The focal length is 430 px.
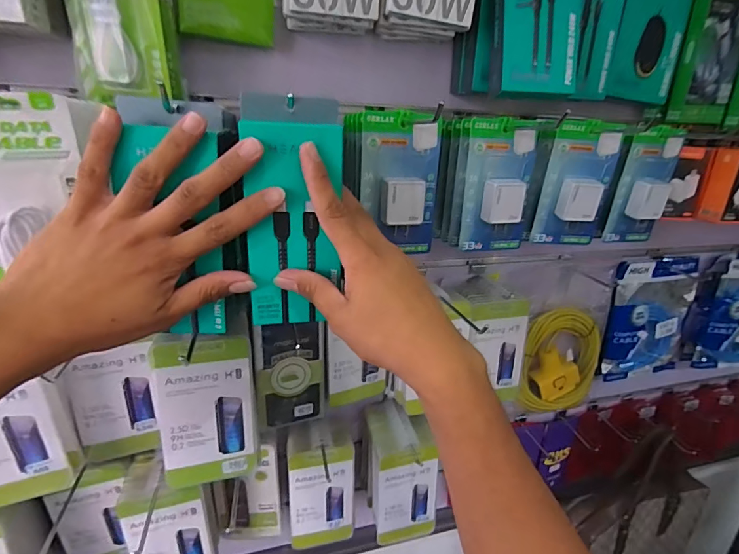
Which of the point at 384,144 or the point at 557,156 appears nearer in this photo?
the point at 384,144

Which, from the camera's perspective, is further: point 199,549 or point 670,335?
point 670,335

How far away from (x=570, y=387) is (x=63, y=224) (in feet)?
2.363

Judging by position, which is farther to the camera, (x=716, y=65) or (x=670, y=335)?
(x=670, y=335)

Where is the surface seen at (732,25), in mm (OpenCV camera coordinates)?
(445, -308, 490)

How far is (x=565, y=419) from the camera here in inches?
30.54

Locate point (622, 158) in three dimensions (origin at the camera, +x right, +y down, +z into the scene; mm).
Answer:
(306, -142, 490)

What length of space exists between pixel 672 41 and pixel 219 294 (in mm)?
594

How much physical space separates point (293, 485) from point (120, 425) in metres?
0.230

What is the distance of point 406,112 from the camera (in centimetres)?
41.6

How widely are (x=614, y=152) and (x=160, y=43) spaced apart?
1.539 ft

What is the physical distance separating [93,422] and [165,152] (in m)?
0.366

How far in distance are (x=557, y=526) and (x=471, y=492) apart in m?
0.059

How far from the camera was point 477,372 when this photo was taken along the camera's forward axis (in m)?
0.288

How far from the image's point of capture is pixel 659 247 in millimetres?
696

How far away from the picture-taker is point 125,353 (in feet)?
1.584

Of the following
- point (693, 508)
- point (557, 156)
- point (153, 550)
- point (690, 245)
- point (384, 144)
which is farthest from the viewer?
point (693, 508)

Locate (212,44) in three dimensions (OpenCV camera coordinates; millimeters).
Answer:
(-157, -236, 443)

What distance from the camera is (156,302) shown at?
0.299 metres

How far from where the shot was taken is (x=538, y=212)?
50.2cm

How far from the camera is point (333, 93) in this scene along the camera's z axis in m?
0.500

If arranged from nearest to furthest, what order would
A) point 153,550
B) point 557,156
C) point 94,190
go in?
1. point 94,190
2. point 557,156
3. point 153,550

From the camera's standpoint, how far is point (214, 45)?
17.50 inches
